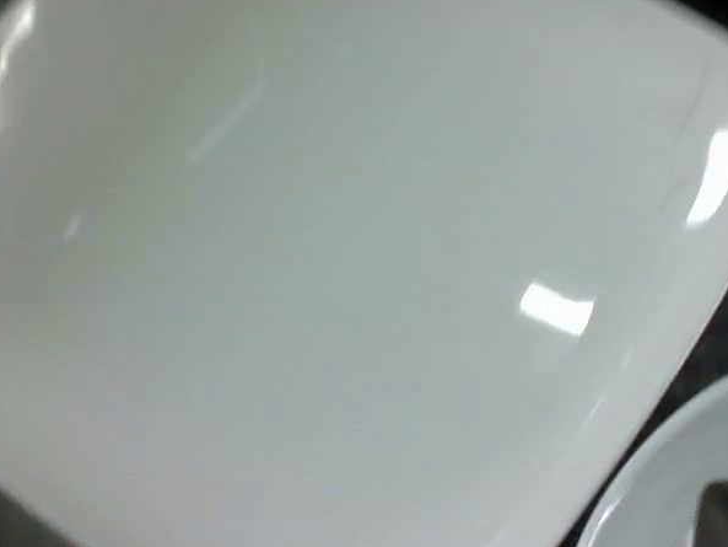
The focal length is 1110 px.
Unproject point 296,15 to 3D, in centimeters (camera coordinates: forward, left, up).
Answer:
(37.6, 2.3, 8.7)

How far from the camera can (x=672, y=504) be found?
1.028 feet

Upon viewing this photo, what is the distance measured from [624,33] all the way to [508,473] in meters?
0.144

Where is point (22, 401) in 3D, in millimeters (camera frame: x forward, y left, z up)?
(351, 107, -40)

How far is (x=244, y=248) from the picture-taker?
35.6 cm

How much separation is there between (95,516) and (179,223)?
3.76 inches

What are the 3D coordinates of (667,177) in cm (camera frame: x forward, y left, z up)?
(34.2, -9.3, 2.9)

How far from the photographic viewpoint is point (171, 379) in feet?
1.141

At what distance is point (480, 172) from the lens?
0.352m

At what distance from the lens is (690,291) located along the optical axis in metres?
0.331

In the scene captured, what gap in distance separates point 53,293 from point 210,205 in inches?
2.28

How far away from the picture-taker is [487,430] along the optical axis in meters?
0.330

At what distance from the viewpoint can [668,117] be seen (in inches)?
13.65

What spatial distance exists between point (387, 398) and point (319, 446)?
0.082 ft

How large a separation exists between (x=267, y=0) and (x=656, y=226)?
0.151 m

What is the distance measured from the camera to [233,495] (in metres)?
0.335

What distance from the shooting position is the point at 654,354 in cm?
32.7

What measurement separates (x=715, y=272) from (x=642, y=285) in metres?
0.021
